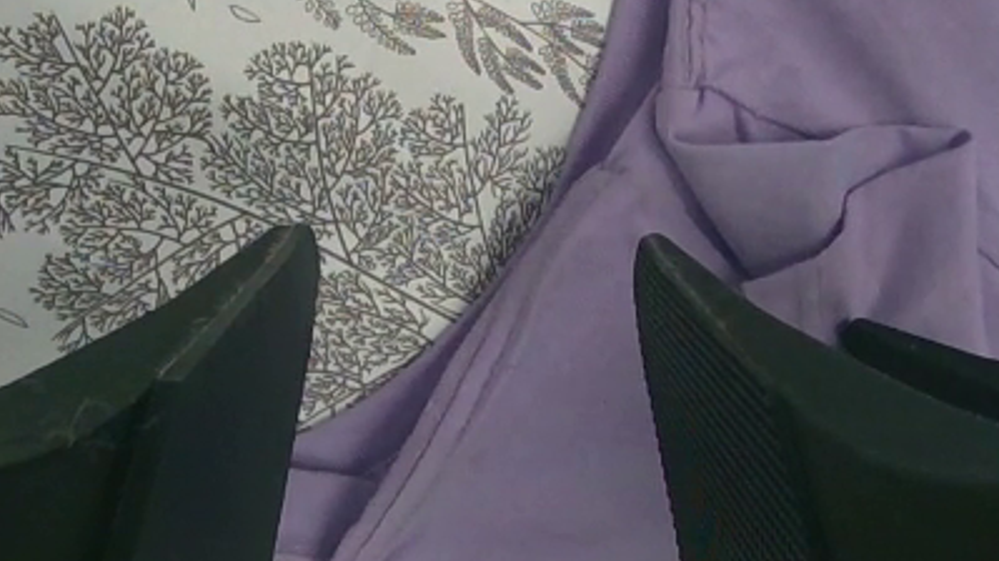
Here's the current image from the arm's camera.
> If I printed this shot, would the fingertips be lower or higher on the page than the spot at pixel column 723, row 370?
In the shot, the fingertips appear higher than the spot at pixel column 723, row 370.
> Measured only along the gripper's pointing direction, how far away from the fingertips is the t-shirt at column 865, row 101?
9.0 centimeters from the fingertips.
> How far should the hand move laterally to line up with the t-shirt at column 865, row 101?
Should be 10.3 centimeters to the right.
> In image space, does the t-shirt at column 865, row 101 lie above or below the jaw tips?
In the 2D image, the t-shirt at column 865, row 101 is above the jaw tips.
